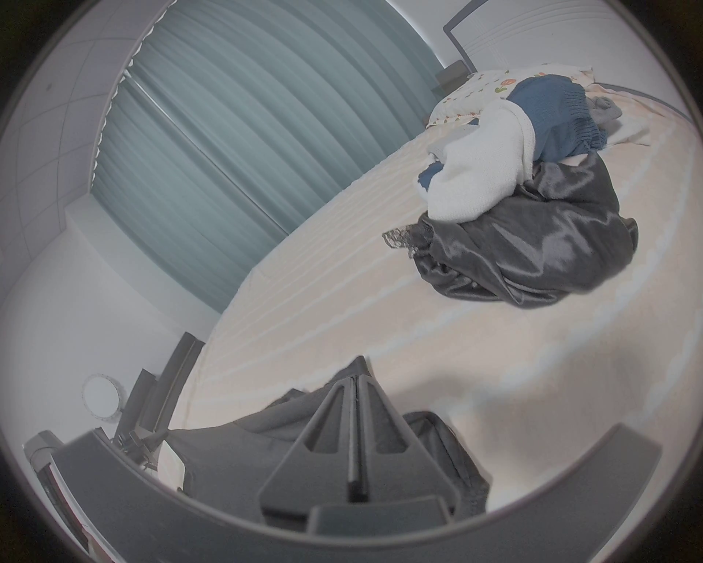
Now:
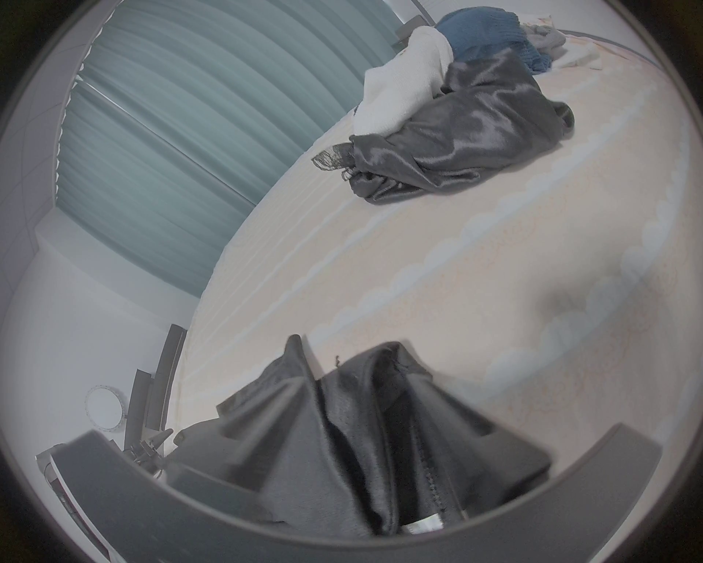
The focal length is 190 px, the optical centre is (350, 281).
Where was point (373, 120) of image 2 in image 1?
[452, 205]
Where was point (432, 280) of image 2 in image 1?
[504, 401]
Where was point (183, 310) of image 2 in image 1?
[200, 321]
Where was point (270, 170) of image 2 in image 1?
[306, 203]
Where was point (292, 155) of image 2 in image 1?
[330, 192]
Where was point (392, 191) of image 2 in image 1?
[466, 289]
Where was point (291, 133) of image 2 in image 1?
[330, 169]
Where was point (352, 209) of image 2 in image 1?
[416, 289]
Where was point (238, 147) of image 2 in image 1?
[278, 175]
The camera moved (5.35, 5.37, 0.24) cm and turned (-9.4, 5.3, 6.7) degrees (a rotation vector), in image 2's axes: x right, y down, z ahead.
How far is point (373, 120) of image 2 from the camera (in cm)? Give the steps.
Same point in image 1: (452, 205)
Lens distortion: too large to triangulate
Depth by eye ~ 16.7 cm
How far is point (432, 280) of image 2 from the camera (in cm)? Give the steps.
Same point in image 1: (504, 401)
Lens distortion: too large to triangulate
Depth by eye ~ 11.3 cm
